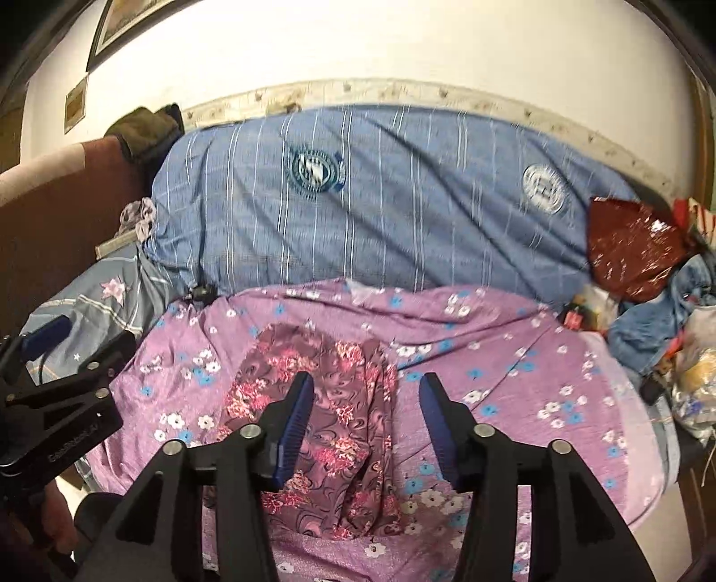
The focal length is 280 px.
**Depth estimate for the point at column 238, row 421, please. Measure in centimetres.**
Maybe 30 centimetres.

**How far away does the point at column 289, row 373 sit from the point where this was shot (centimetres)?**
The point at column 289, row 373 sits about 37 centimetres away.

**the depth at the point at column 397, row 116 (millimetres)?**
About 504 millimetres.

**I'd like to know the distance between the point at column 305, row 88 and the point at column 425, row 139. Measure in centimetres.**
Roughly 43 centimetres in a straight line.

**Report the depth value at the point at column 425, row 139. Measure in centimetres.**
That's 51 centimetres.

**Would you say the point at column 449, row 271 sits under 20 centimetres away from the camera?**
Nope

